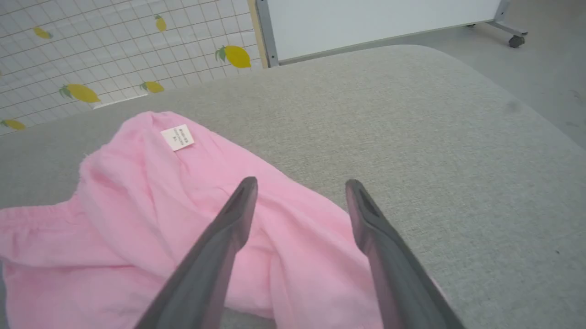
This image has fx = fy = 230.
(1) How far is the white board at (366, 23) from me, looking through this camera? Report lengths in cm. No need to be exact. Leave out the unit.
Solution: 91
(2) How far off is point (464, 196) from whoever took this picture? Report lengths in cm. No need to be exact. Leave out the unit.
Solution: 19
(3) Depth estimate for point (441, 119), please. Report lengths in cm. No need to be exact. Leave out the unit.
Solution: 25
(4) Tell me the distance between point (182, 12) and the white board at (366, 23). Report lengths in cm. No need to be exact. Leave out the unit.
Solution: 69
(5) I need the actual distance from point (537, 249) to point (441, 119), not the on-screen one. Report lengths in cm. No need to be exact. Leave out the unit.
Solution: 15
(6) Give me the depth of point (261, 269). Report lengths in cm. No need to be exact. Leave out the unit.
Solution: 15
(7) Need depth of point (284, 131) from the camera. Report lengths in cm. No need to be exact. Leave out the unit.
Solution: 25
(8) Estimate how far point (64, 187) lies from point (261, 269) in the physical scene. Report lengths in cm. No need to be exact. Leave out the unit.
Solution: 24
